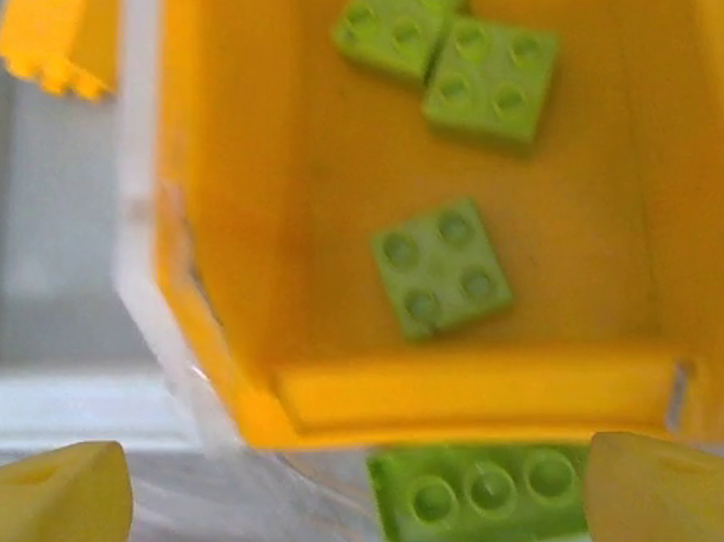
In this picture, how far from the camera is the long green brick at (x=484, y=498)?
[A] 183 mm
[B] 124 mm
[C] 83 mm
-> [A]
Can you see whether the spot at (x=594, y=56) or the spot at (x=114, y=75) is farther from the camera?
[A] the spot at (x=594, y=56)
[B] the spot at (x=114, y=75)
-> [B]
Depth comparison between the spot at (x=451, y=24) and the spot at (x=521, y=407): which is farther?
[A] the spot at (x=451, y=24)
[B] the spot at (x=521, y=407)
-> [A]
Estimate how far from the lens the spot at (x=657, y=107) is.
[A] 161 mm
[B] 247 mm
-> [A]
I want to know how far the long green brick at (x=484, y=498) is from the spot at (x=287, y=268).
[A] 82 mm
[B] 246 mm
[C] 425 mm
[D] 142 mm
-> [A]
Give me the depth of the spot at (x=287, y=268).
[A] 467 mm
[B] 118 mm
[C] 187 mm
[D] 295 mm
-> [C]
